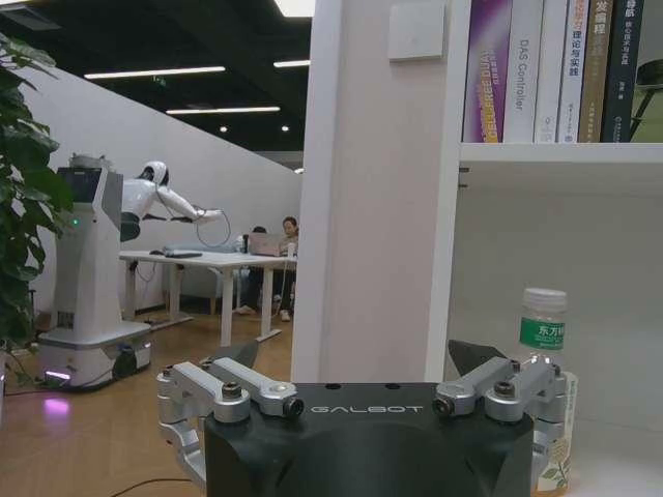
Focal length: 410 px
(1) What's the range from the camera to point (x=375, y=117), in meters? A rough figure will do.
Solution: 0.7 m.
(2) Depth estimate for point (x=202, y=249), please. Report lengths in meters. A rough figure will do.
Solution: 4.1 m.
(3) please estimate depth for point (x=646, y=210)
Report lengths in meters. A rough figure will do.
Solution: 0.6 m.
(4) I want the one farther from the camera, point (x=404, y=123) or point (x=194, y=268).
Solution: Point (x=194, y=268).
(5) Please report the distance between the lens and point (x=297, y=155). Report lengths in meters. A rough figure will do.
Solution: 6.6 m.
(6) Check: point (x=123, y=161) nearer than 9.6 m to camera?
Solution: Yep.
